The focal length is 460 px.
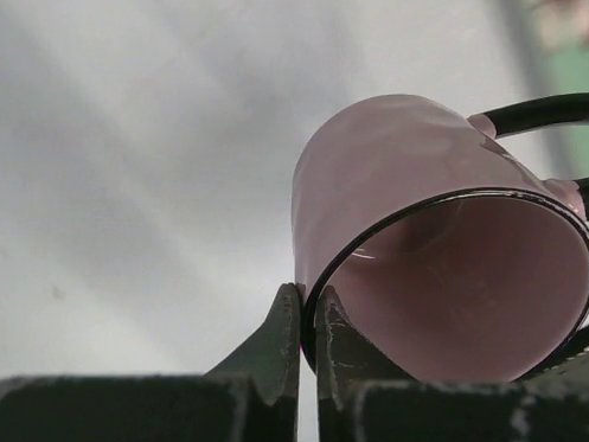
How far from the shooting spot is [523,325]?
15.4cm

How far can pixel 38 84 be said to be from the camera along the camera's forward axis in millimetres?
246

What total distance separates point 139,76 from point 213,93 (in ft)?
0.13

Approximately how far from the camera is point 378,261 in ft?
0.65

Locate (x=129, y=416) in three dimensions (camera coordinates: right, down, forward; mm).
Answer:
(-12, 14, 33)

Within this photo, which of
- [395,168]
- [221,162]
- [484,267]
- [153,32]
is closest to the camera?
[395,168]

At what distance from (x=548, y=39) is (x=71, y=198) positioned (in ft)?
0.91

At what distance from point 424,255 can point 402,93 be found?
4.19 inches

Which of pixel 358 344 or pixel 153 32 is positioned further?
pixel 153 32

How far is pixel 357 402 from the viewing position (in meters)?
0.03

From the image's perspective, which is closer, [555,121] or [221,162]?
[555,121]

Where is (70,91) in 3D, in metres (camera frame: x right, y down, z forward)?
(-0.116, -0.067, 0.249)

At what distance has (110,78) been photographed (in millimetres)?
247

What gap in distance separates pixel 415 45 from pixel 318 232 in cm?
15.9

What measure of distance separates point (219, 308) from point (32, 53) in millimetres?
177

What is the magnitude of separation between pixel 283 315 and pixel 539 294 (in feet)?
0.31

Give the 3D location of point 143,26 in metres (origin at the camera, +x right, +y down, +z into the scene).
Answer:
(-0.075, -0.097, 0.238)

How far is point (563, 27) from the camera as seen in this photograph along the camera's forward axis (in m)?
0.24

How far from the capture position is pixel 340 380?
0.242 ft

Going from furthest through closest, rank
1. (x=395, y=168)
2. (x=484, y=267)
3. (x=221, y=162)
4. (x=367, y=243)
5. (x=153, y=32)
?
(x=221, y=162), (x=153, y=32), (x=367, y=243), (x=484, y=267), (x=395, y=168)

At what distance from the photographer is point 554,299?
0.15 m

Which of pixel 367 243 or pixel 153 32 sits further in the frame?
pixel 153 32

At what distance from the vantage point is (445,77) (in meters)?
0.25
